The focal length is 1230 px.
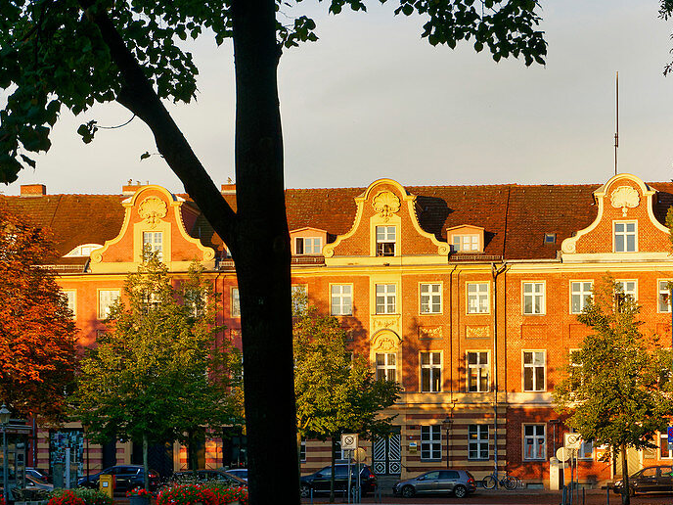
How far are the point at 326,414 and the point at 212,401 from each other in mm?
6141

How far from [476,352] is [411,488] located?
10630 mm

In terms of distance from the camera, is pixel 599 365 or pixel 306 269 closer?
pixel 599 365

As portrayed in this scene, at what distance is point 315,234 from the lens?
6439cm

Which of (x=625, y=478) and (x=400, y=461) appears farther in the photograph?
(x=400, y=461)

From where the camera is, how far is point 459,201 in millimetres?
66963

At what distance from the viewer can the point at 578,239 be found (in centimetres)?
6089

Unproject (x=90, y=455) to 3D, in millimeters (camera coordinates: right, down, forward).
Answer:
(-12646, 10453, 64158)

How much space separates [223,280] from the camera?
6499 cm

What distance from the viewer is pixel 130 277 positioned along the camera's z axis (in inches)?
2274

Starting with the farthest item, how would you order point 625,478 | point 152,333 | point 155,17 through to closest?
point 152,333 > point 625,478 > point 155,17

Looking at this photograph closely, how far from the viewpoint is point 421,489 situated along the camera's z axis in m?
53.5

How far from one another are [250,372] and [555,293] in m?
54.5

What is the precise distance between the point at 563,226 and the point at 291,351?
5699cm

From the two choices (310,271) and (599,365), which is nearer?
(599,365)

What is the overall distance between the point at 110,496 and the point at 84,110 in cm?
3546

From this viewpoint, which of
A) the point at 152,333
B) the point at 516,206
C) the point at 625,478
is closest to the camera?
the point at 625,478

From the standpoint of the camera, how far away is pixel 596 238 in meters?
60.8

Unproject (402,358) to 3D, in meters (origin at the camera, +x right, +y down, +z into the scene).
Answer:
(3.36, 5.39, 62.59)

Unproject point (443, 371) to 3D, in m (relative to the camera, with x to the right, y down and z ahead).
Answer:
(5.42, 6.02, 62.23)

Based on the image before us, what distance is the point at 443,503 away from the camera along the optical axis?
47.3m

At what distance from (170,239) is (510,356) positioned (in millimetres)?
18550

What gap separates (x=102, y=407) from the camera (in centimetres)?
5068
